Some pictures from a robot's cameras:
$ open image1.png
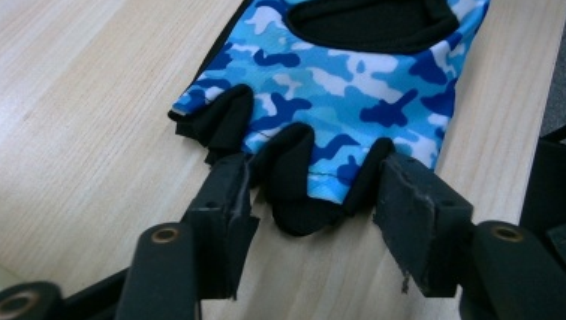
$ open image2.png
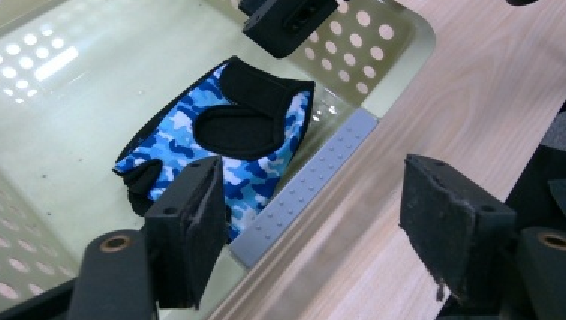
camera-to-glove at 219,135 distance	7.7 inches
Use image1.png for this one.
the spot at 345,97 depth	3.5 inches
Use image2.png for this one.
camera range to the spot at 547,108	9.5 inches
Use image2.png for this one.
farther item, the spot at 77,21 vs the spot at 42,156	The spot at 77,21
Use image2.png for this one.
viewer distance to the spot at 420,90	9.6 inches
